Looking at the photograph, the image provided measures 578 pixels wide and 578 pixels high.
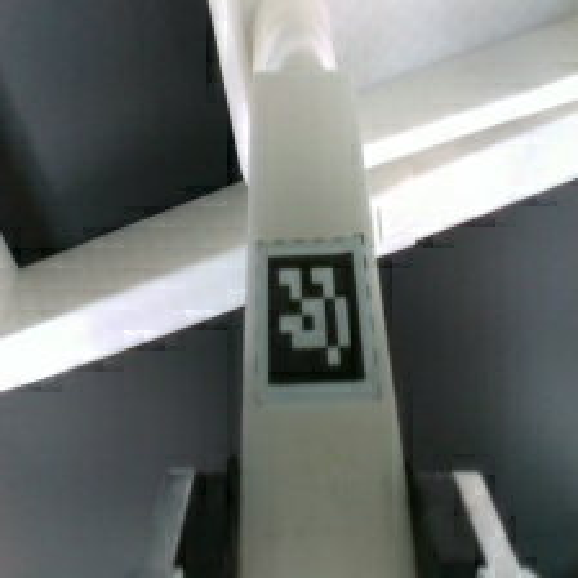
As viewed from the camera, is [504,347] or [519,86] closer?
[519,86]

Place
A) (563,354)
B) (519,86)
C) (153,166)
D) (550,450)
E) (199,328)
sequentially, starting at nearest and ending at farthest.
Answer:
(519,86) < (153,166) < (199,328) < (563,354) < (550,450)

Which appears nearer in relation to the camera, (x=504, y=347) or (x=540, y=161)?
(x=540, y=161)

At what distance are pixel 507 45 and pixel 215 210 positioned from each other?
140 millimetres

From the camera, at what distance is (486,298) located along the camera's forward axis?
0.805 ft

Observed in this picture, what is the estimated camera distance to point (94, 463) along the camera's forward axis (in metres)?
0.289

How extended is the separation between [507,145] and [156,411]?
0.725 feet

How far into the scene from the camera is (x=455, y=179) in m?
0.176

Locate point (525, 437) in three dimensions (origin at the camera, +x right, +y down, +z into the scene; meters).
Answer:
(0.172, 0.064, 0.303)

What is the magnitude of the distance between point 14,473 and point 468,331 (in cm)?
31.5

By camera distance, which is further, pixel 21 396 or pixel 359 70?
pixel 21 396

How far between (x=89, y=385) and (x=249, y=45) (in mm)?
182

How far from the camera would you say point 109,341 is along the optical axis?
200 mm

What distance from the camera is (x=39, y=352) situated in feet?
0.656

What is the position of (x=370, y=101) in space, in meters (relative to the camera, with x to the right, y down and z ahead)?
(0.035, -0.047, 0.187)

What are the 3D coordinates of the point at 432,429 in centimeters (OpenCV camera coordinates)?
(10.0, 5.9, 29.4)

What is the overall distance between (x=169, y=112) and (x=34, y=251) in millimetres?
89

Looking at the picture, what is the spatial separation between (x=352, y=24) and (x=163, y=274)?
10.5 cm

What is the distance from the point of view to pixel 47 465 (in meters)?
0.288

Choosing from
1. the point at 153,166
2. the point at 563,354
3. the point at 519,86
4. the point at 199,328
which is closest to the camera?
the point at 519,86

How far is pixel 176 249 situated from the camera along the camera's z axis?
19.4 centimetres

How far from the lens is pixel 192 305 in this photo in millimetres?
195

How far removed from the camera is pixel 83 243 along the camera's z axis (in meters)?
0.213
